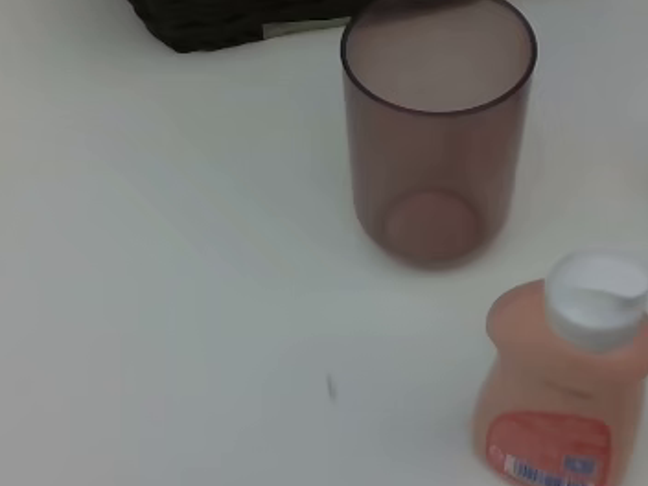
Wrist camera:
Q1. Guess how far the pink bottle at pixel x=567, y=380 is from the lens. [cm]
A1. 32.6 cm.

Q2. Could you work out the distance between the pink bottle at pixel x=567, y=380 and pixel x=562, y=155? [cm]
A2. 19.2 cm.

Q3. Estimate how far from the lens pixel x=190, y=413 is. [cm]
A3. 42.3 cm.

Q4. Pixel x=150, y=429 and pixel x=532, y=302: which one is nearer to the camera?
A4. Pixel x=532, y=302.

Q5. distance from camera to pixel x=356, y=52? [cm]
A5. 40.3 cm.

